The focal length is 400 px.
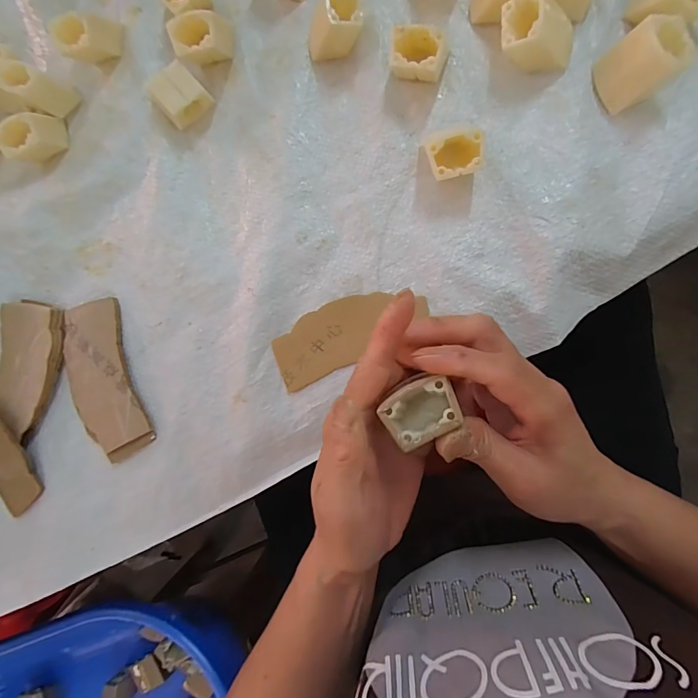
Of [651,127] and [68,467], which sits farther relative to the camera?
[68,467]

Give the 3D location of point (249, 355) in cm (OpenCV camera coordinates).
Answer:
(-7.1, 0.3, 28.9)

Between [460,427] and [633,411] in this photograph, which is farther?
[633,411]

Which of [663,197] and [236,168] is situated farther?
[236,168]

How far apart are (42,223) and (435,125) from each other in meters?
0.314

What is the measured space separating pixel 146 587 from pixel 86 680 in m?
0.598

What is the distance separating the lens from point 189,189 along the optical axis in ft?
1.000

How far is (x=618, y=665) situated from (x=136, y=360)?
33.9 cm

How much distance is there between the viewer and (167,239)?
30.5cm

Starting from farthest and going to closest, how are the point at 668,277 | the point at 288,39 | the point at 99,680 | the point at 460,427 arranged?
1. the point at 668,277
2. the point at 99,680
3. the point at 288,39
4. the point at 460,427

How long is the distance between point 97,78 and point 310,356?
295 mm

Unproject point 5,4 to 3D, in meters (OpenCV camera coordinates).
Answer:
(-0.304, -0.306, 0.342)

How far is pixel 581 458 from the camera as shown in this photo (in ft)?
0.616

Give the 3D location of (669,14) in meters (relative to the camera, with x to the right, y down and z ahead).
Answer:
(0.192, -0.201, 0.219)

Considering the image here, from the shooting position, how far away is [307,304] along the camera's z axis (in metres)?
0.288

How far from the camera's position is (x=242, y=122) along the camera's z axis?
299 mm

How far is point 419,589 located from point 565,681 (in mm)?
84

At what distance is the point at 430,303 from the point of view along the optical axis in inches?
10.65

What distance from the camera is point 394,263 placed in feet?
0.905

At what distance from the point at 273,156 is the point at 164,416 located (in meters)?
0.212

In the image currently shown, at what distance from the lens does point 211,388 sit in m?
0.299

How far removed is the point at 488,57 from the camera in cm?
26.4

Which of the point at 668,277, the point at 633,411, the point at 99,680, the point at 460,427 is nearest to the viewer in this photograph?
the point at 460,427
